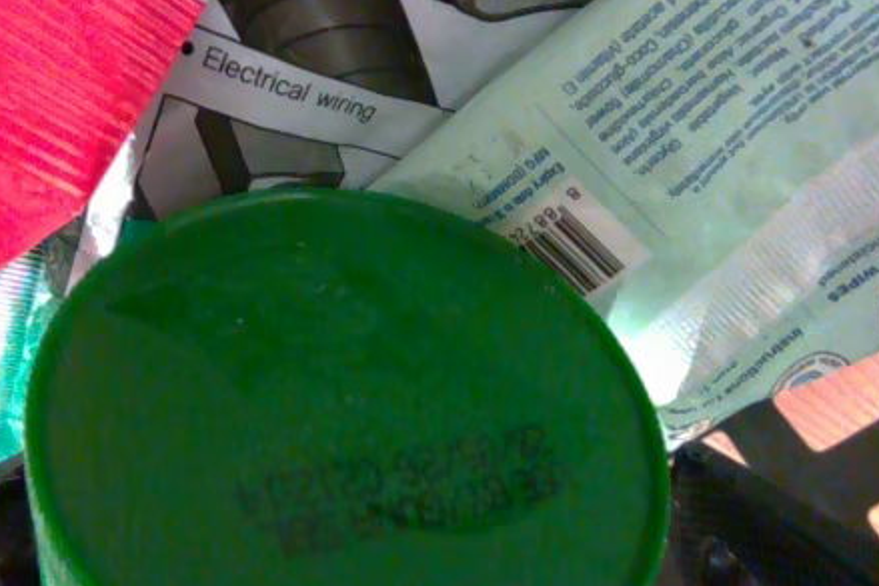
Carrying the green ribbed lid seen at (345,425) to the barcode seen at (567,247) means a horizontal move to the right in the frame.
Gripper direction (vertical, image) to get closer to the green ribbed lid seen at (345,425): up.
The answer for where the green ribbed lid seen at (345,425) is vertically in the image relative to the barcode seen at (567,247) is down.
